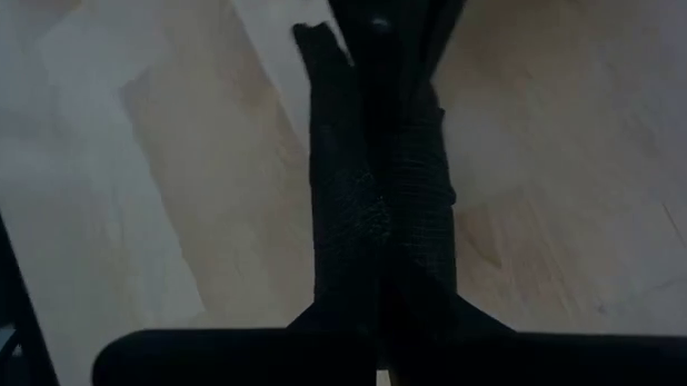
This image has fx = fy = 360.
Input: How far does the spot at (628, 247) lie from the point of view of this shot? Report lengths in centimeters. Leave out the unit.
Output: 14
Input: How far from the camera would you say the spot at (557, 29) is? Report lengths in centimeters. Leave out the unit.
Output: 15
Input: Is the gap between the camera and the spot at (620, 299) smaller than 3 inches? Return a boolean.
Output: false
